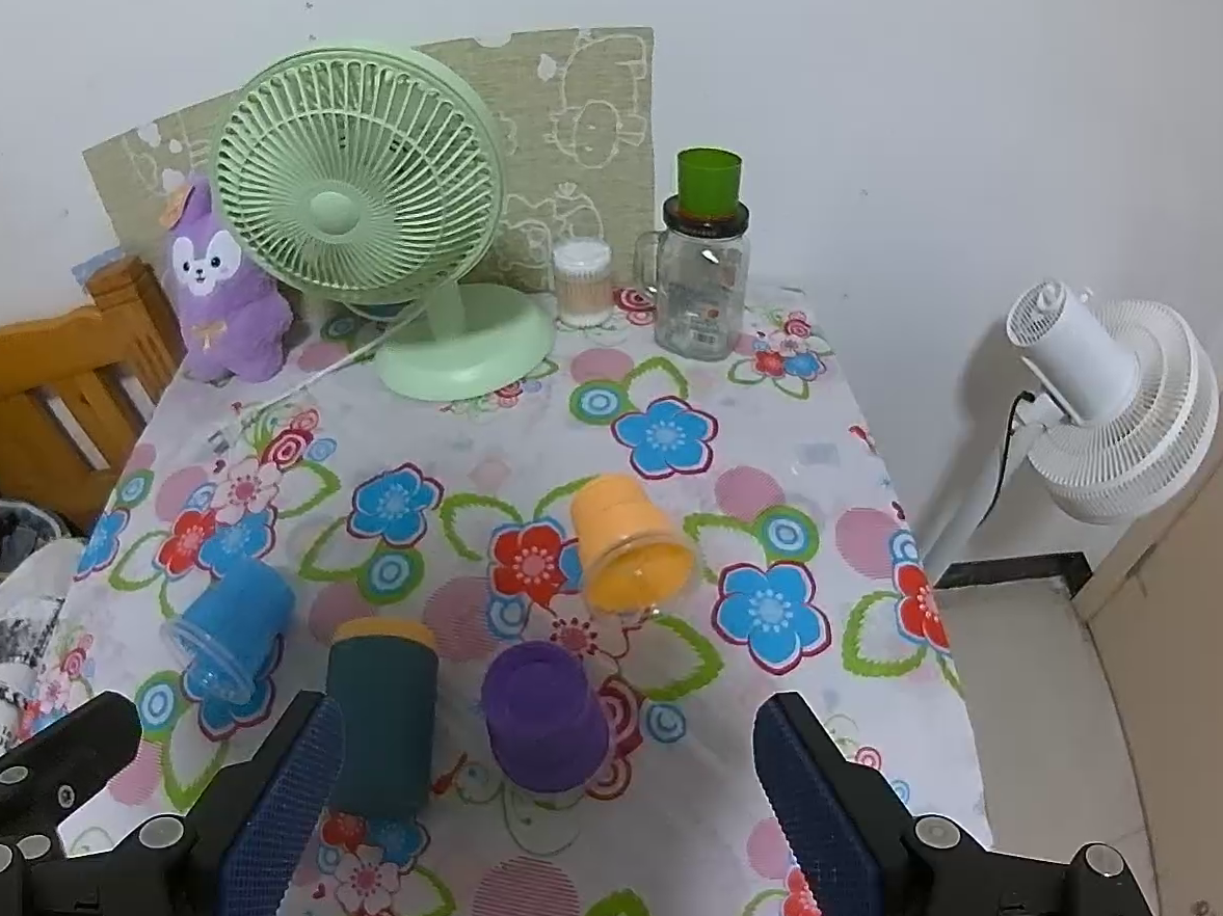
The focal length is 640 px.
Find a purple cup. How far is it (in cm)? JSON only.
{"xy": [549, 729], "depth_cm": 28.8}
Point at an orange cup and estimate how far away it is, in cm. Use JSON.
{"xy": [635, 556], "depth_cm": 39.1}
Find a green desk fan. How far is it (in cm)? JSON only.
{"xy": [357, 162], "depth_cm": 33.6}
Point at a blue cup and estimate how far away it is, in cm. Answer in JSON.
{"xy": [226, 636], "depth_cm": 35.5}
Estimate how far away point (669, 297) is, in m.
0.516
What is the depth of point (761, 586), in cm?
41.0
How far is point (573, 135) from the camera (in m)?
0.516
